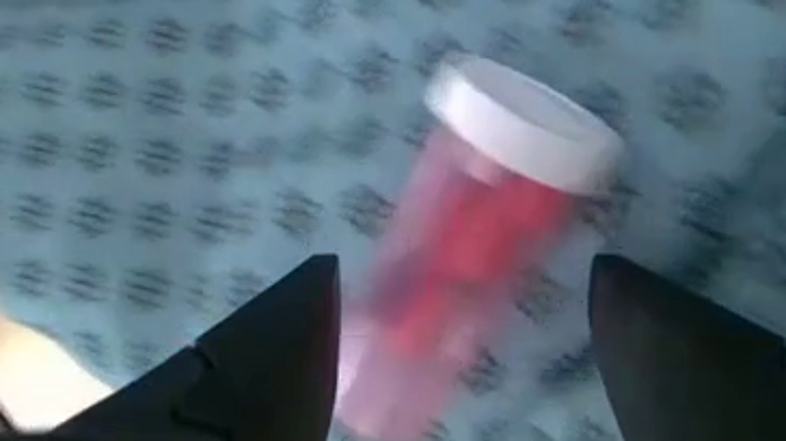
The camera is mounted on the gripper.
[INFO] end effector tip to the pink bottle distance: 0.4 centimetres.
